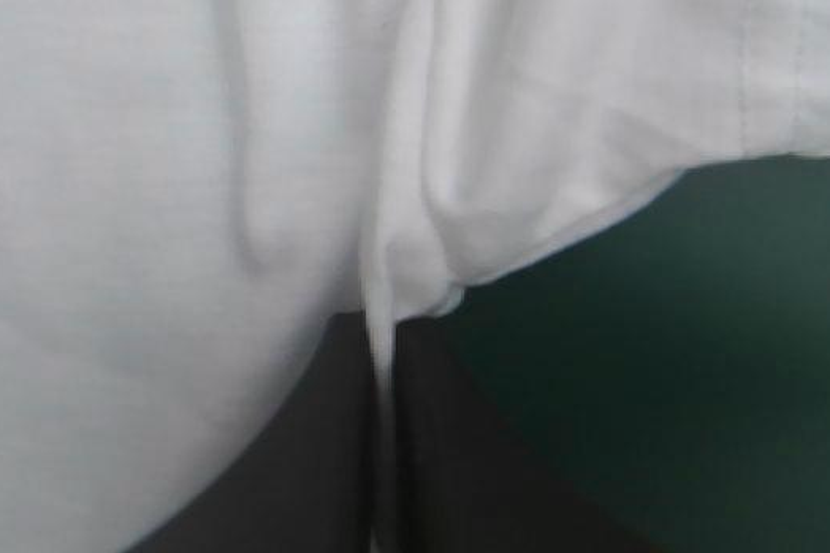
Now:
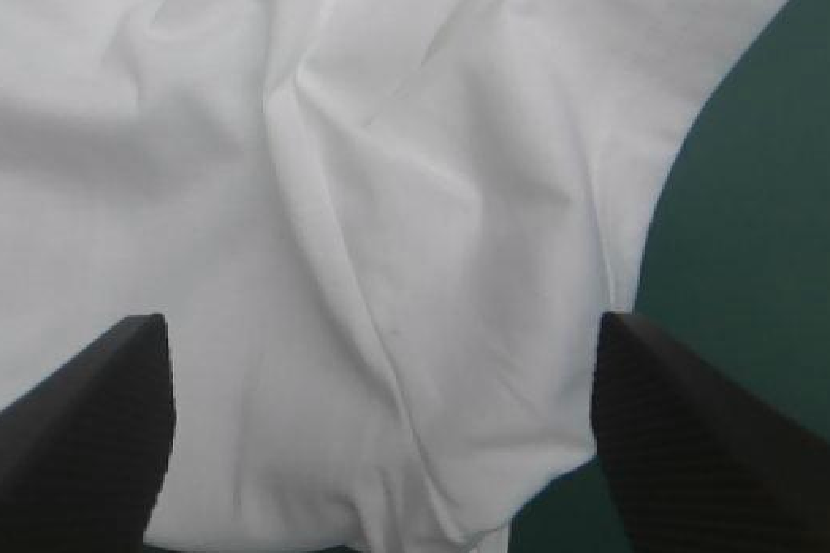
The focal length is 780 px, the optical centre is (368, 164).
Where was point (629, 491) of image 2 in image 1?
on the gripper
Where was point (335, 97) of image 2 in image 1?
out of view
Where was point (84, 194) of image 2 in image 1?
out of view
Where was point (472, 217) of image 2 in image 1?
out of view
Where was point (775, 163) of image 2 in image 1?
out of view
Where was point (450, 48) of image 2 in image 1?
out of view
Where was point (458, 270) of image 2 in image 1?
out of view
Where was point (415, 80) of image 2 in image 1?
out of view
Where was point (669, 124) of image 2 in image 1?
out of view
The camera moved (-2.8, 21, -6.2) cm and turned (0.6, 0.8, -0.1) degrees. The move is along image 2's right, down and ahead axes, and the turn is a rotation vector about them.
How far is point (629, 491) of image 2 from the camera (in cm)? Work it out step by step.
Match in image 1: it moves with the camera, so can't triangulate
Estimated depth ≈ 10.8 cm
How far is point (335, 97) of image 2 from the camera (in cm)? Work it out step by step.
Match in image 1: out of view, so can't triangulate
Estimated depth ≈ 21.0 cm
